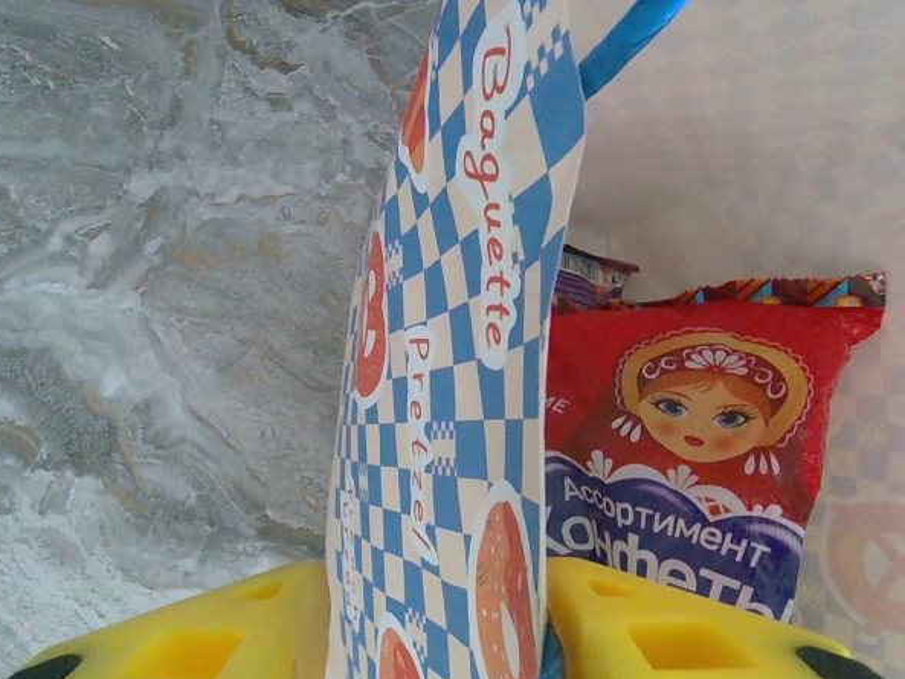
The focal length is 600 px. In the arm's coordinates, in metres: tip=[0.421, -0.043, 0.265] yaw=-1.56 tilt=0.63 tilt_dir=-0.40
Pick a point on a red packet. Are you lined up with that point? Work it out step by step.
Red packet: at (692, 443)
Going straight down, the gripper lands at: (341, 514)
Gap right in the image ~ 0.120 m
Gap up in the image ~ 0.023 m
Image right, in the arm's axes = (cos(yaw), sin(yaw)) = (cos(-1.56), sin(-1.56)) = (0.011, -1.000)
Image up, in the arm's axes = (-sin(yaw), cos(yaw)) = (1.000, 0.011)
Move = gap right * image right + gap up * image up = 0.120 * (0.011, -1.000) + 0.023 * (1.000, 0.011) = (0.024, -0.120) m
Goal = tip + move = (0.421, -0.043) + (0.024, -0.120) = (0.445, -0.163) m
Length of the move = sqrt(0.024**2 + (-0.120)**2) = 0.122 m
Lined up (within 0.02 m)? 0.122 >= 0.02, so no
